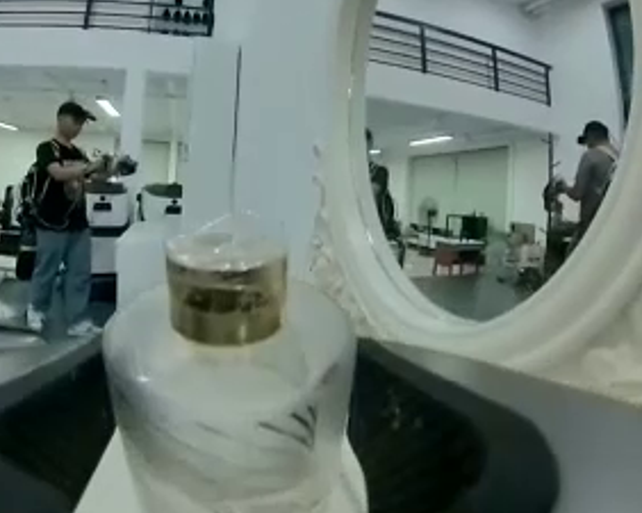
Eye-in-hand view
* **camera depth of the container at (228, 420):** 8.3 cm
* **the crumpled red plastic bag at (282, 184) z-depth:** Not in the image
